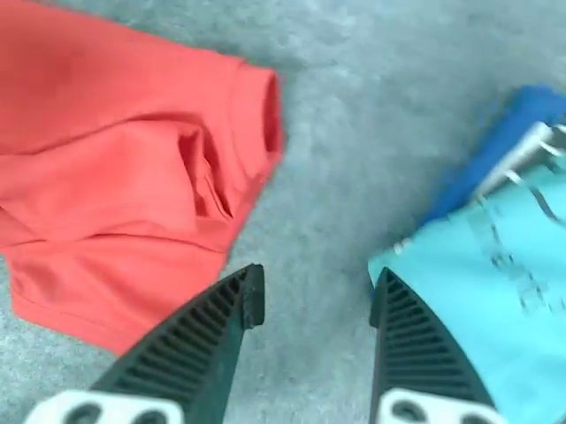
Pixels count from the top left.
Input: What is the distance between the camera and the surface at <58, 97>? In centimeters, please.
Output: About 22.3 centimetres.
Input: Find out if the teal shirt at <478, 292> is farther than 10 centimetres from the camera
Output: Yes.
Input: Tell me the distance from the camera to the blue shirt at <506, 147>. In centimeters, please.
Output: About 23.3 centimetres.
Input: How far apart are the teal shirt at <478, 292> and the blue shirt at <506, 147> in real space, point to point? In centimeters, please.
Output: About 8.6 centimetres.
Input: Distance of the surface at <551, 208> from the lens? In centimeters, please.
Output: About 21.4 centimetres.
